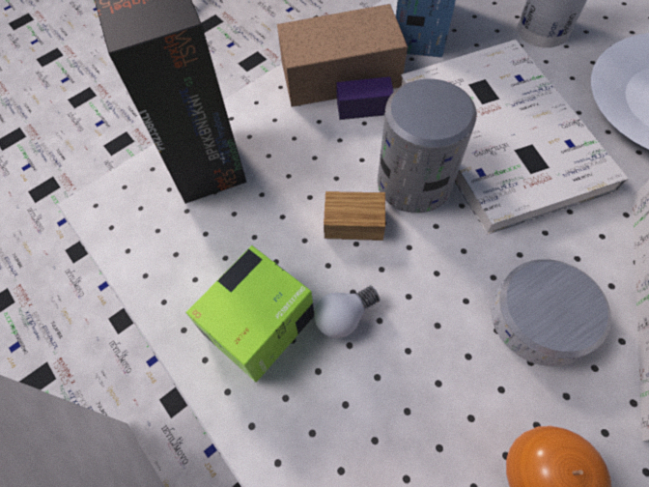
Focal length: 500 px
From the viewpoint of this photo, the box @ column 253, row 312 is 38.8 cm away.
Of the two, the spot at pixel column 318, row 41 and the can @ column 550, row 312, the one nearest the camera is the can @ column 550, row 312.
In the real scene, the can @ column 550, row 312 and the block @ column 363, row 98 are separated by 27.8 cm, point to point.
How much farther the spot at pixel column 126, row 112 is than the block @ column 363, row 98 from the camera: 98.7 cm.
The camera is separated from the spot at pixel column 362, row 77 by 54.8 cm.
